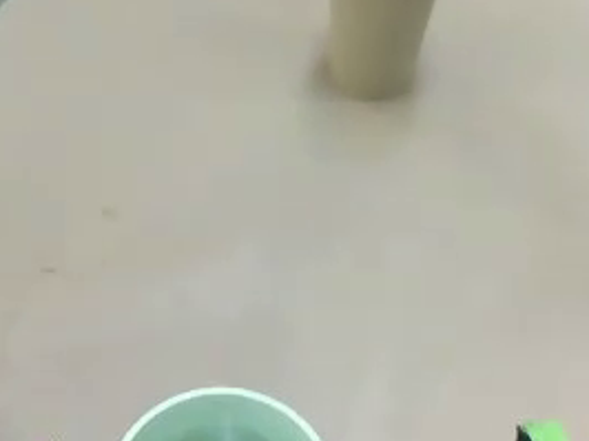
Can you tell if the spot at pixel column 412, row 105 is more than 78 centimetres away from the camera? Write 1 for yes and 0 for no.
0

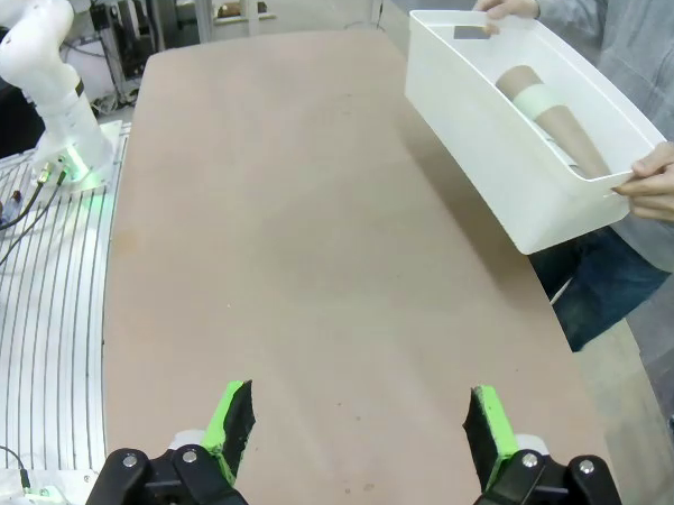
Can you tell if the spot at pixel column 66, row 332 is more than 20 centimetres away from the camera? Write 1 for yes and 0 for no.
1

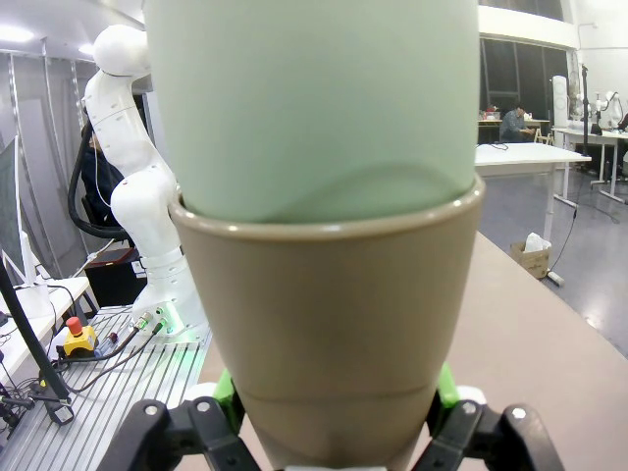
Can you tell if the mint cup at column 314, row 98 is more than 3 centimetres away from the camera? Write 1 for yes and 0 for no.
1

